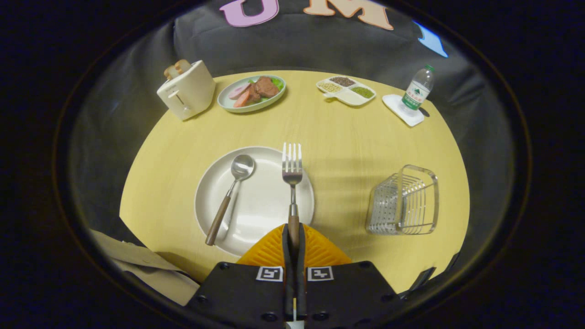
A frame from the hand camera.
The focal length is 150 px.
**Estimate depth: the spoon seen at column 230, row 194.**
about 10.0 inches

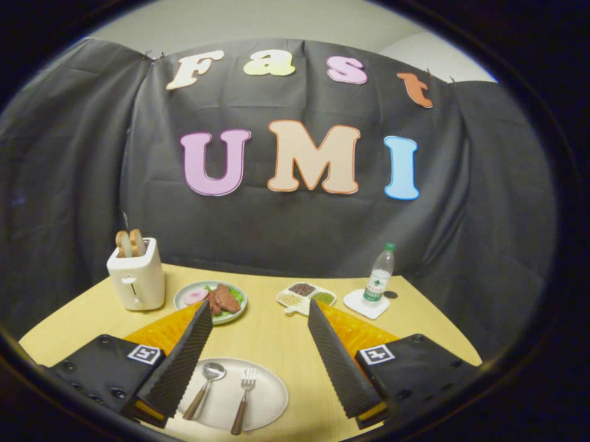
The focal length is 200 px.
**Estimate depth: the white toaster seen at column 136, row 279.**
about 14.5 inches

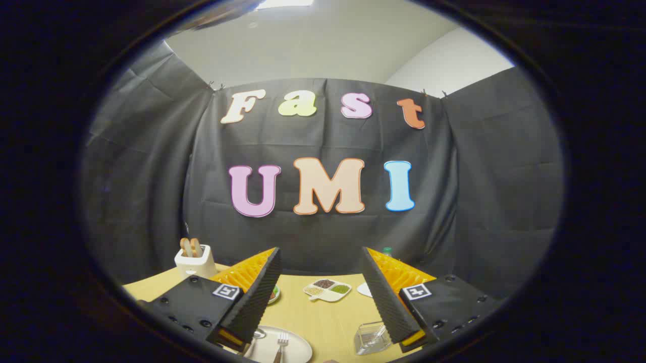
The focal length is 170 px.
**Estimate depth: point column 292, row 300.**
about 18.4 inches

